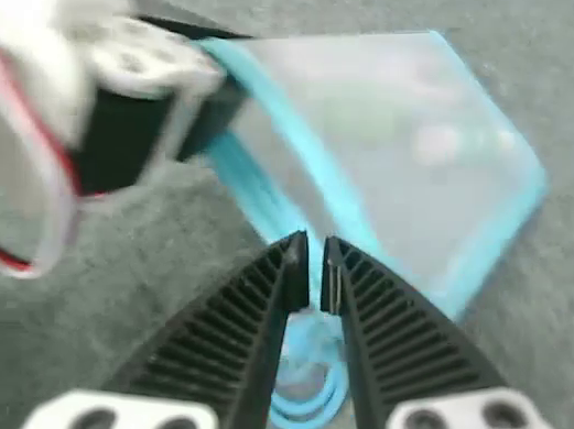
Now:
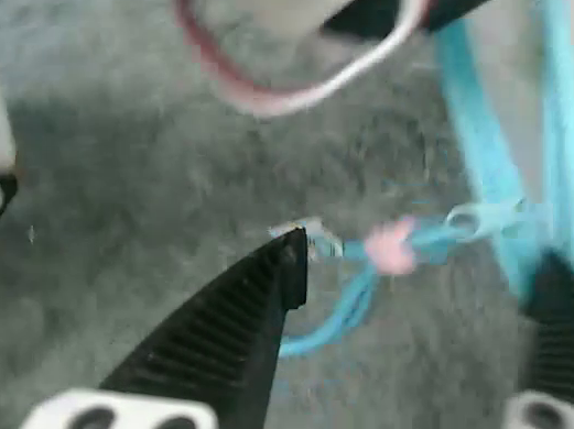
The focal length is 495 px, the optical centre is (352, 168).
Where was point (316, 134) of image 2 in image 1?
[202, 268]
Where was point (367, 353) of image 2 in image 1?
out of view
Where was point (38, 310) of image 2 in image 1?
out of view
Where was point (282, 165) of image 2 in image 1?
[177, 307]
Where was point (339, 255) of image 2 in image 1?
hidden
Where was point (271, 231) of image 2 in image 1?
hidden
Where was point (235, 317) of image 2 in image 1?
on the gripper
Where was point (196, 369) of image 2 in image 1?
on the gripper
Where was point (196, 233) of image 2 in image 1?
hidden
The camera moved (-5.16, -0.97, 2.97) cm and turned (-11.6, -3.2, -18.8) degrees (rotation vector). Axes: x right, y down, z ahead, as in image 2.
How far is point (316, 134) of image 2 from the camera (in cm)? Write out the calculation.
Same point in image 1: (202, 268)
Lens distortion: small
Without the rotation = (202, 268) rotated by (11.6, 3.2, 18.8) degrees = (225, 120)
Shift in x = 225 - 316 = -91 px
Pixels from centre = 225 - 352 = -127 px
Depth = (focal length · move right - pixels from centre · move ahead) / shift = (495 · (-5.16) - (-127) · 2.97) / (-91) = (-2554.2 - (-377.19)) / (-91) = -2177.01 / (-91) = 23.9 cm
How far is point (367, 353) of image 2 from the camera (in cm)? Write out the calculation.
Same point in image 1: out of view, so can't triangulate
Depth ≈ 23.5 cm
